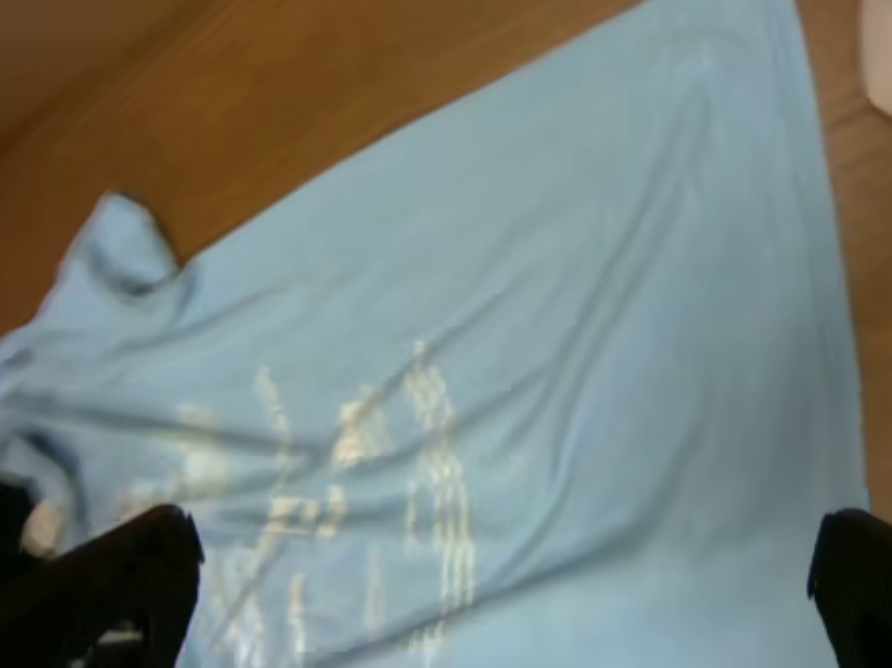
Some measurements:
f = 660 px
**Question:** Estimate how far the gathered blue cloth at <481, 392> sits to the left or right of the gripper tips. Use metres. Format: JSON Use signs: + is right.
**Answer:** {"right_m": -0.017}

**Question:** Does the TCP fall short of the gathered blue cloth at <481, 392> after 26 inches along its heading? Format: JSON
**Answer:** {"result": false}

